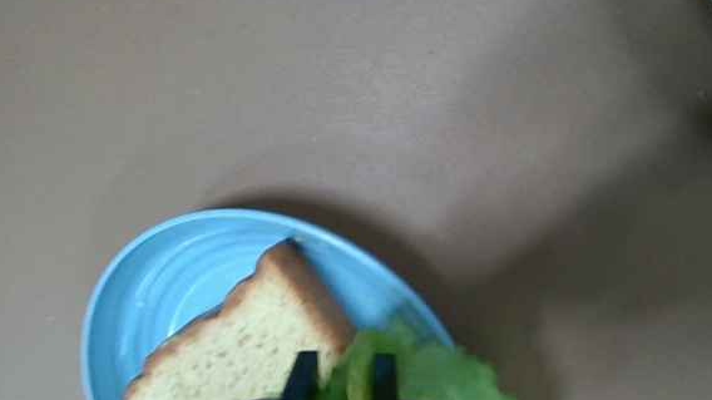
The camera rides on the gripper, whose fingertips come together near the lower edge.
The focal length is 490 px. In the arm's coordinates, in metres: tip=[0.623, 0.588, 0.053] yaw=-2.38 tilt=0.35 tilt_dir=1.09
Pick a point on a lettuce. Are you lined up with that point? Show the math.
Lettuce: pixel (441, 376)
Spot straight below the gripper: (390, 320)
Gap right in the picture ≈ 0.030 m
Gap up in the picture ≈ 0.002 m
Picture right, in the arm's axes = (cos(yaw), sin(yaw)) = (cos(-2.38), sin(-2.38)) = (-0.724, -0.690)
Picture up, in the arm's axes = (-sin(yaw), cos(yaw)) = (0.690, -0.724)
Move = gap right * picture right + gap up * picture up = 0.030 * (-0.724, -0.690) + 0.002 * (0.690, -0.724) = (-0.020, -0.022) m
Target = tip + move = (0.623, 0.588) + (-0.020, -0.022) = (0.603, 0.566) m
Distance to move = sqrt((-0.020)^2 + (-0.022)^2) = 0.030 m
Lined up (within 0.02 m)? 0.030 >= 0.02, so no
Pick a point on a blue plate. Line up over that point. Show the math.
Blue plate: pixel (177, 272)
Spot straight below the gripper: (390, 320)
Gap right in the picture ≈ -0.102 m
Gap up in the picture ≈ 0.015 m
Picture right, in the arm's axes = (cos(yaw), sin(yaw)) = (cos(-2.38), sin(-2.38)) = (-0.724, -0.690)
Picture up, in the arm's axes = (-sin(yaw), cos(yaw)) = (0.690, -0.724)
Move = gap right * picture right + gap up * picture up = -0.102 * (-0.724, -0.690) + 0.015 * (0.690, -0.724) = (0.084, 0.060) m
Target = tip + move = (0.623, 0.588) + (0.084, 0.060) = (0.707, 0.648) m
Distance to move = sqrt(0.084^2 + 0.060^2) = 0.103 m
Already lined up (within 0.02 m)? 0.103 >= 0.02, so no
